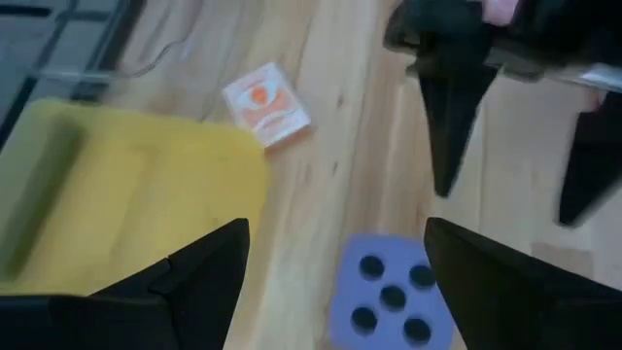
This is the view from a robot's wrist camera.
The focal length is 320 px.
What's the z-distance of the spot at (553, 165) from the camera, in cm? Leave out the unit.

28.6

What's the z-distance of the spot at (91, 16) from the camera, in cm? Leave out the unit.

41.9

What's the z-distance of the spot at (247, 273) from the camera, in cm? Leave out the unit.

29.6

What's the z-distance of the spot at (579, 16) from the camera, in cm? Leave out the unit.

13.7

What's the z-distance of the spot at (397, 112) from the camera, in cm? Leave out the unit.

32.5

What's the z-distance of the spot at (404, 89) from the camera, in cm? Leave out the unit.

33.2

